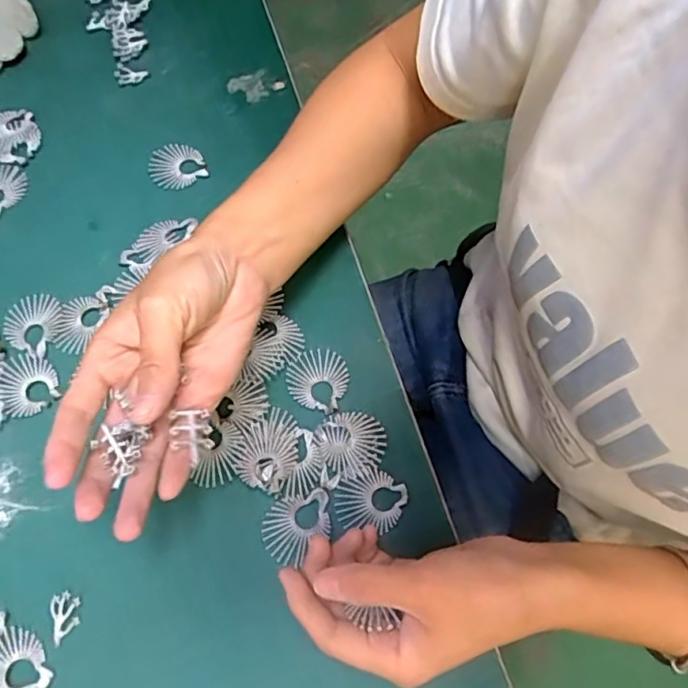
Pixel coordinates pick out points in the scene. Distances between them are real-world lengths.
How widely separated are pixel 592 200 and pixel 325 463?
209 millimetres

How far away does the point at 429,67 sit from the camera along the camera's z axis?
12.89 inches

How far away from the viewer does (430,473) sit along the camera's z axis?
343 millimetres

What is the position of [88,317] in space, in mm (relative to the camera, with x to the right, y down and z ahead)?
(-177, -18, 380)

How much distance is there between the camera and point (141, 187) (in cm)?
42.0

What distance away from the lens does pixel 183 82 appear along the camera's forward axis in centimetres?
45.5

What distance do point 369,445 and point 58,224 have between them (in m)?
0.284

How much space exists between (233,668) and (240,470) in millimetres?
109

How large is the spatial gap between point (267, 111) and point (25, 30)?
0.734ft

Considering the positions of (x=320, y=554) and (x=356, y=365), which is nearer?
(x=320, y=554)

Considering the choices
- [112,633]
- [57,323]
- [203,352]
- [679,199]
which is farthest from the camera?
[57,323]

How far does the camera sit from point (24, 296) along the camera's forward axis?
1.265ft

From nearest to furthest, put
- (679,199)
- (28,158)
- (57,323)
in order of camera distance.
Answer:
(679,199)
(57,323)
(28,158)

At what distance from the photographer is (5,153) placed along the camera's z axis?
43.2 centimetres

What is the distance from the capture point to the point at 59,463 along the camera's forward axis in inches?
9.28

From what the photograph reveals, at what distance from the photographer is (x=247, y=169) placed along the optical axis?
429 millimetres

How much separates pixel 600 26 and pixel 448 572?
246mm

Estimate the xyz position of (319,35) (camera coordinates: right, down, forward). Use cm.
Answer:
(-6.6, -82.3, 145.8)

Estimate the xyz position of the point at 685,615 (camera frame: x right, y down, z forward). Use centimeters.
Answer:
(17.1, 13.6, 27.3)

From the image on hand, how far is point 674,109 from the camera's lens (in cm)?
21.4

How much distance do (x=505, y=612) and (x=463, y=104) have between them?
0.273m

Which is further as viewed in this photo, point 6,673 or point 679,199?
point 6,673
